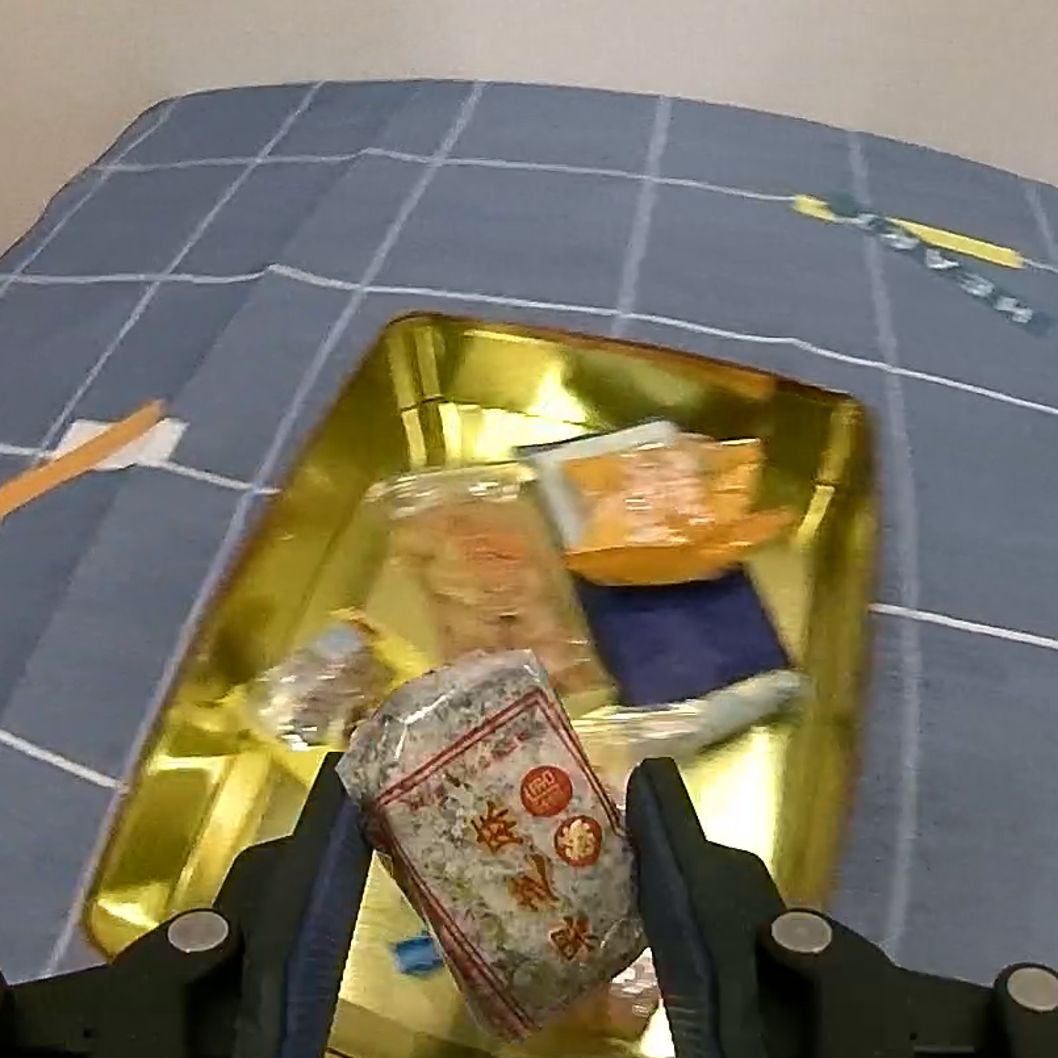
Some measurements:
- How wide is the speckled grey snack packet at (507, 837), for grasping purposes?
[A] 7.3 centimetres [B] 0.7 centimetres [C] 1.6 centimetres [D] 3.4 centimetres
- [D]
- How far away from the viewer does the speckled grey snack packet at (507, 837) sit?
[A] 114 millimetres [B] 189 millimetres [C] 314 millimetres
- [A]
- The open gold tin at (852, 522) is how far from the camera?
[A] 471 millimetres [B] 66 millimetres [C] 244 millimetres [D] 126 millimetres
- [C]
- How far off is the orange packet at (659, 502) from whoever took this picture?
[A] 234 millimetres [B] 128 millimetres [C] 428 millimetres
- [A]
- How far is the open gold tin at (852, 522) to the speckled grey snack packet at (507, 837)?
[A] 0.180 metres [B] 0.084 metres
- [A]
